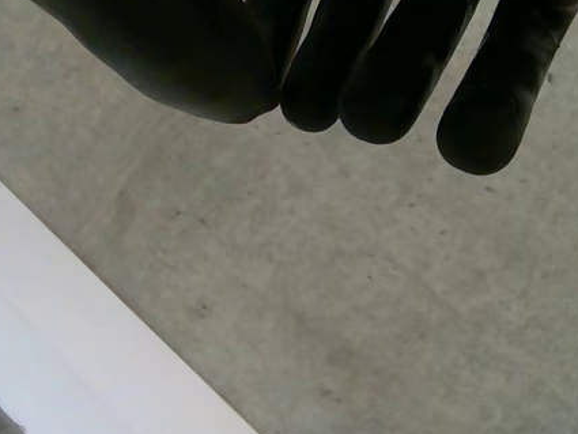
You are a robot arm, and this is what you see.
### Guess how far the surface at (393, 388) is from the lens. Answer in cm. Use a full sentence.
The surface at (393, 388) has a depth from the camera of 69.8 centimetres.

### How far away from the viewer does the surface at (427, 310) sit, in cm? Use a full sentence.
Along the camera's viewing axis, the surface at (427, 310) is 68.1 centimetres out.

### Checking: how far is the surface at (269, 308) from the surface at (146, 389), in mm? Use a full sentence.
The distance separating the surface at (269, 308) and the surface at (146, 389) is roughly 182 millimetres.

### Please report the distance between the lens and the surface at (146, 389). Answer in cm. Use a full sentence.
From where the picture was taken, the surface at (146, 389) is about 67.3 centimetres away.

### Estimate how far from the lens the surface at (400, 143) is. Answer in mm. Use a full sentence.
Measured from the camera, the surface at (400, 143) is 674 millimetres away.

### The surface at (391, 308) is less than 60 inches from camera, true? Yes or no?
yes

